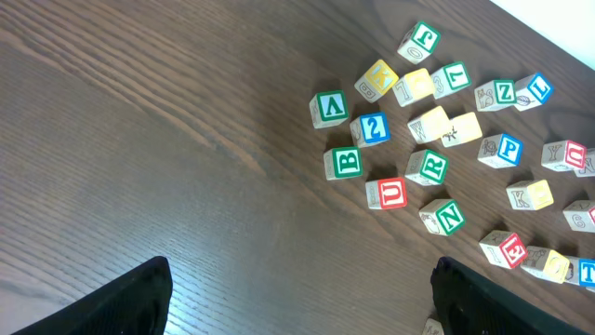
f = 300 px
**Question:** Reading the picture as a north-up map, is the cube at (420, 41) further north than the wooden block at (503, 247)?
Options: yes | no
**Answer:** yes

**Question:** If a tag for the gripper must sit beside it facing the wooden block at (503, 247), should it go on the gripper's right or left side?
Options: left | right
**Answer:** right

